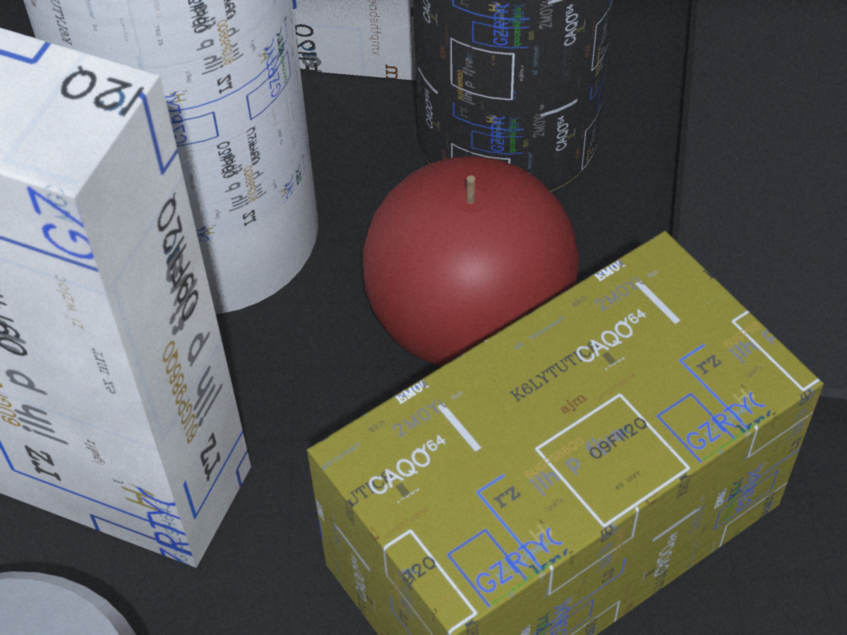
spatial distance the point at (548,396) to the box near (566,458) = 20 millimeters
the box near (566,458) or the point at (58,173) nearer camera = the point at (58,173)
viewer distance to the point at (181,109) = 429 millimeters
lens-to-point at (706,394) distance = 405 millimeters
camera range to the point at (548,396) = 405 millimeters
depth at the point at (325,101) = 566 millimeters
